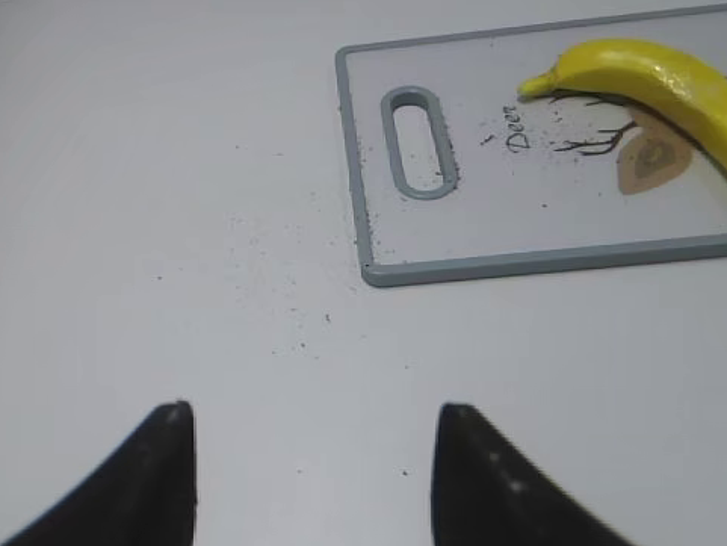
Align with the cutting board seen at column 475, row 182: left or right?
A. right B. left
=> A
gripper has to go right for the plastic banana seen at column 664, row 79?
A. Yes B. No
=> A
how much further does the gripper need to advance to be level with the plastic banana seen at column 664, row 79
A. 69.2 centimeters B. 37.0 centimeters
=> B
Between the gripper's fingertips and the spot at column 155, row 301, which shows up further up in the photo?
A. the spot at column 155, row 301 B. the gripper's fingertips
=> A
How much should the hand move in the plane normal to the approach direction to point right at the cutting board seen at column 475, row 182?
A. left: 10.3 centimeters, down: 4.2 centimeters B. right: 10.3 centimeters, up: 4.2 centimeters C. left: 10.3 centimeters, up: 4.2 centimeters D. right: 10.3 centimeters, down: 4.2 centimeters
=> D
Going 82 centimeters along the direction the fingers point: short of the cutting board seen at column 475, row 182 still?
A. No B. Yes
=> A
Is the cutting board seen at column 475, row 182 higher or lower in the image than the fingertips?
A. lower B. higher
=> B
